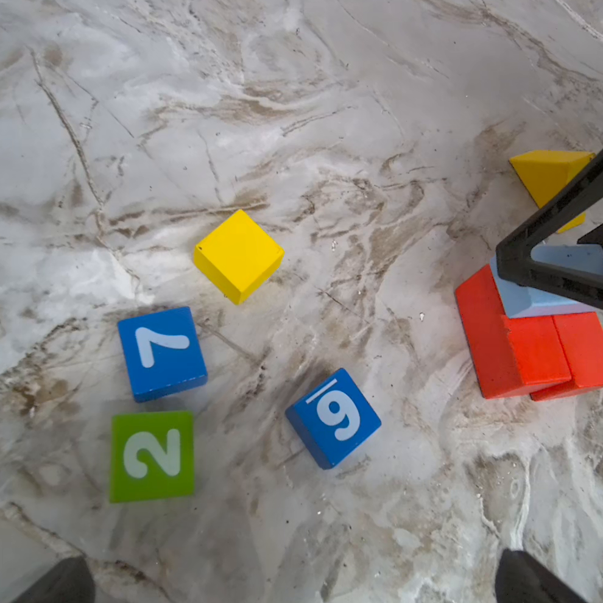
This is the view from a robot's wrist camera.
**the green cube at [152, 457] how wide**
2.9 centimetres

**Tell which is farther away: the green cube at [152, 457] or the yellow cube at [237, 254].**
The yellow cube

**The light blue slab at [525, 302] — depth?**
18.8 centimetres

